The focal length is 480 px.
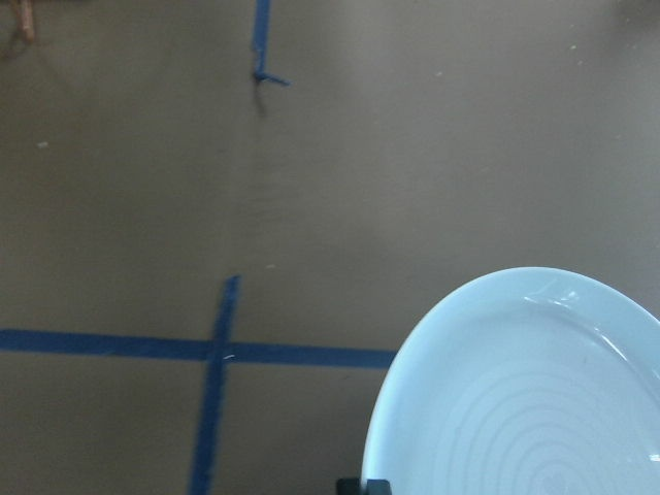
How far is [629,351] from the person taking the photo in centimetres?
21.9

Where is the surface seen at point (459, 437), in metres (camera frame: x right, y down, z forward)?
(0.051, 0.075, 0.191)

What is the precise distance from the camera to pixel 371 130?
321 mm

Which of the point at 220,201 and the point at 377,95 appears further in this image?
the point at 377,95

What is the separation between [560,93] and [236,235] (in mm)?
297

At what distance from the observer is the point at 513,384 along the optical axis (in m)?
0.204

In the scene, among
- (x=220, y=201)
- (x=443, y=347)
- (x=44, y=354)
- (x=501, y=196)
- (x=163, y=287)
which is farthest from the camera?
(x=501, y=196)

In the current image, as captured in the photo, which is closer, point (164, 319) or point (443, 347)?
point (443, 347)

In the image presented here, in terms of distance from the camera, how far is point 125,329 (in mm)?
229

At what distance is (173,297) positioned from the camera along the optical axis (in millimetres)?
241

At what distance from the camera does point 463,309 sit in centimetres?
20.0

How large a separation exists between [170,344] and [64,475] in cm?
6.8

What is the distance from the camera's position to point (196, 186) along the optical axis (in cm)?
27.0

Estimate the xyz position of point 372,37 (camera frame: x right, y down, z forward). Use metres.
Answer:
(0.032, -0.159, 0.359)

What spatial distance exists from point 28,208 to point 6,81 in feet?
0.272

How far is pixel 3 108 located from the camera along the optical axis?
10.24 inches

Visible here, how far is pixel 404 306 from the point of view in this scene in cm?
27.6

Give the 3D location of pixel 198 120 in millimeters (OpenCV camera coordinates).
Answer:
(-79, -78, 289)

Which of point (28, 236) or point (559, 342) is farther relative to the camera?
point (28, 236)

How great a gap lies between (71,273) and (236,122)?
5.07 inches

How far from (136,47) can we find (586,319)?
297 mm

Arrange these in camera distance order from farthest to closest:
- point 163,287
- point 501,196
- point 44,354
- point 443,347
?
point 501,196
point 163,287
point 44,354
point 443,347

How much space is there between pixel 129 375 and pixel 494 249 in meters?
0.225
